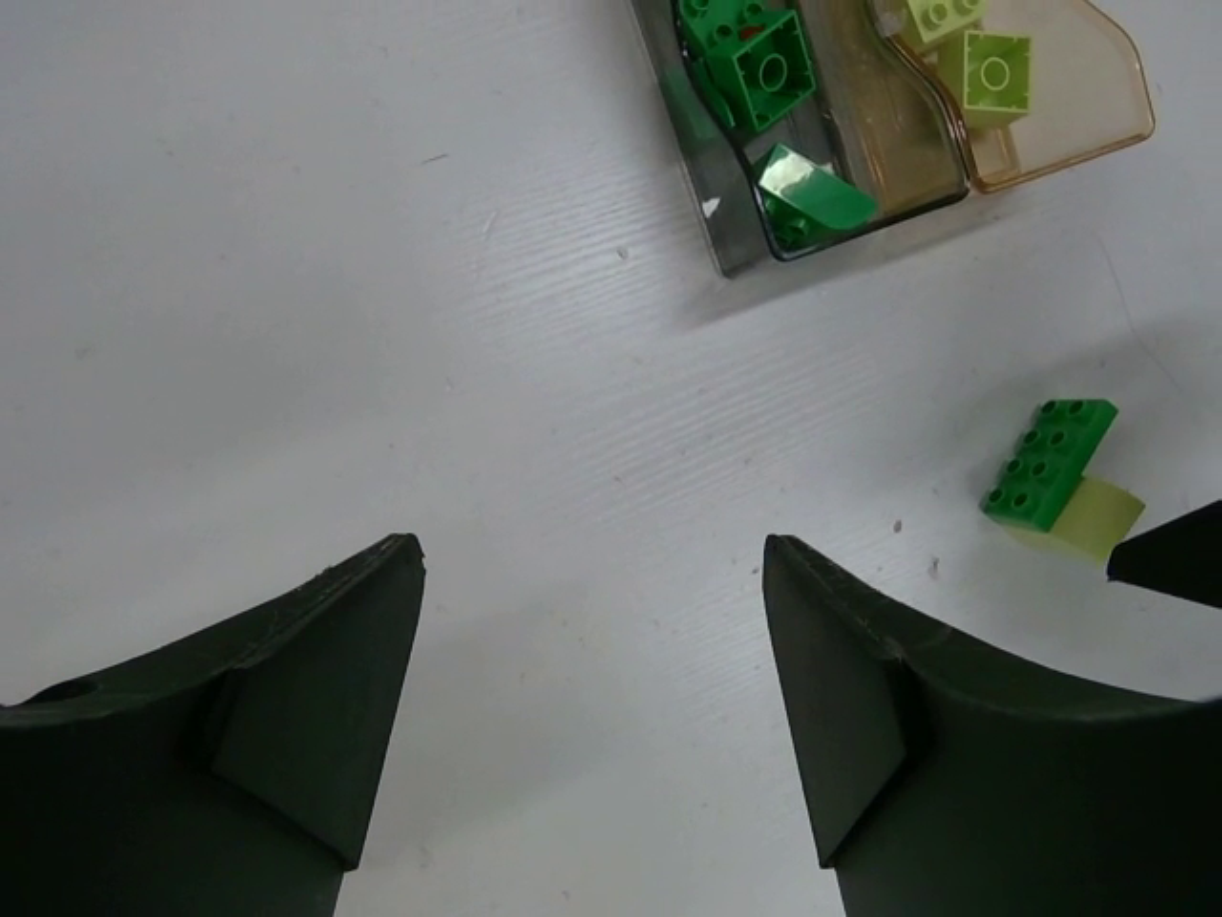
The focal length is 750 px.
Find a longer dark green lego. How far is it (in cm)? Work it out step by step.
Position in the image: (1037, 482)
Edges: (1012, 523), (1084, 402)
Span in pixels = √((1084 − 1012)² + (523 − 402)²) = 141 px
Real span ≈ 6.1 cm
Depth = focal length × real span ÷ span in pixels = 750 × 6.1 ÷ 141 = 32.4 cm
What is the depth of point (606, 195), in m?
0.304
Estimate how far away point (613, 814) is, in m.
0.325
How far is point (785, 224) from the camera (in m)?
0.291
